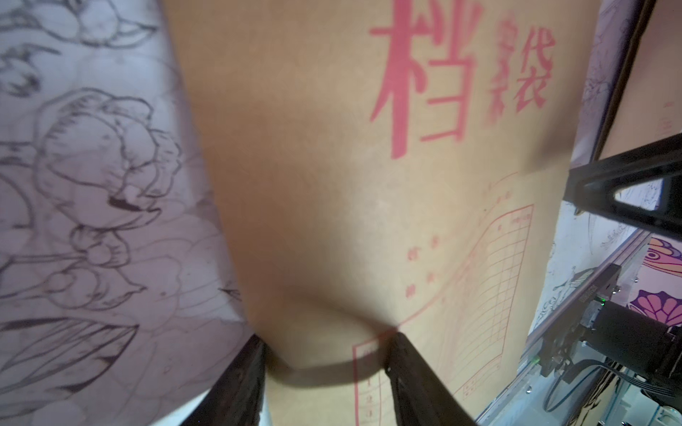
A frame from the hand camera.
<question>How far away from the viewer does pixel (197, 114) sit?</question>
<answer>Around 6.5 cm.</answer>
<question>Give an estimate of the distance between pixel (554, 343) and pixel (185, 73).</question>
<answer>Around 44.0 cm.</answer>
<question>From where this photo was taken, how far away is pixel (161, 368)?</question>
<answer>Around 7.8 cm.</answer>
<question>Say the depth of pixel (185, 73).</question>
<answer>Around 6.0 cm.</answer>
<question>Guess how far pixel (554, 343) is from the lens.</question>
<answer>Around 31.7 cm.</answer>
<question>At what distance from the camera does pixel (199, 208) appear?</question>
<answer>Around 7.0 cm.</answer>
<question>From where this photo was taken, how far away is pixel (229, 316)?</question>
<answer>Around 8.4 cm.</answer>
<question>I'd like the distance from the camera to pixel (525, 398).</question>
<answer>Around 32.7 cm.</answer>
